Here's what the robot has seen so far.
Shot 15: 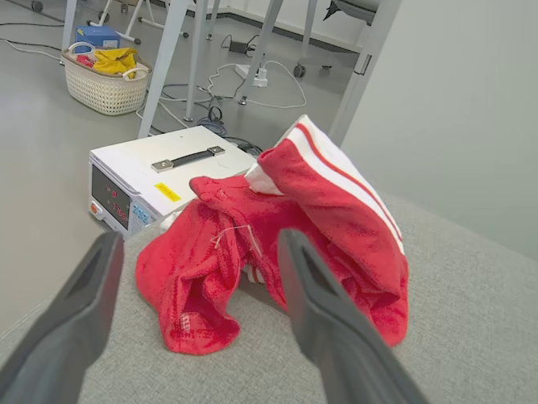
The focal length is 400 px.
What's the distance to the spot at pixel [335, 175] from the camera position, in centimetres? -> 23.8 cm
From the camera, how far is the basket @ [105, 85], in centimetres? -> 120.7 cm
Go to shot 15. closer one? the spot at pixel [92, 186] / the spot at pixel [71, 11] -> The spot at pixel [92, 186]
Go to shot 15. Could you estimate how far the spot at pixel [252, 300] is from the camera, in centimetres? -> 29.9 cm
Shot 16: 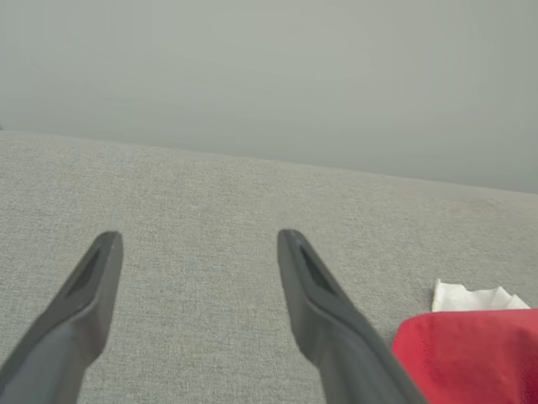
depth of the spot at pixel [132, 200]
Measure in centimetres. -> 32.2 cm
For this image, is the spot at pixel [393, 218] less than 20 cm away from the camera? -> No
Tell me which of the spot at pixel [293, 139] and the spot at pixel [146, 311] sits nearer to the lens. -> The spot at pixel [146, 311]
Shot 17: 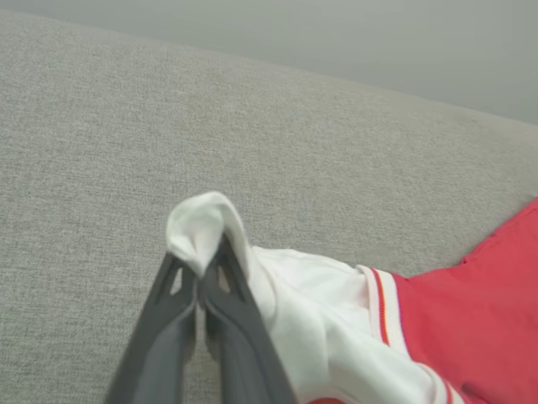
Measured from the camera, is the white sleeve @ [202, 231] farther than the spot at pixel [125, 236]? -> No
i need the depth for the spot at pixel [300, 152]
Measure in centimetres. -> 29.8 cm
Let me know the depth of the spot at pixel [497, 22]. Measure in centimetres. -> 69.3 cm
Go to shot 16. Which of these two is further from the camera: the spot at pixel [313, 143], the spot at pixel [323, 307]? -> The spot at pixel [313, 143]
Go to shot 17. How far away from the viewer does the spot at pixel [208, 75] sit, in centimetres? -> 34.5 cm
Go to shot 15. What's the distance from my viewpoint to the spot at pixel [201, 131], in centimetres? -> 96.3 cm
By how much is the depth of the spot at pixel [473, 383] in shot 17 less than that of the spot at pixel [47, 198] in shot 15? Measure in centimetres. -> 69.8 cm
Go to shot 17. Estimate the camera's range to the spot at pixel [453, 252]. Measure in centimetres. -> 28.2 cm
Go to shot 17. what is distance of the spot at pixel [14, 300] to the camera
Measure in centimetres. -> 14.9 cm
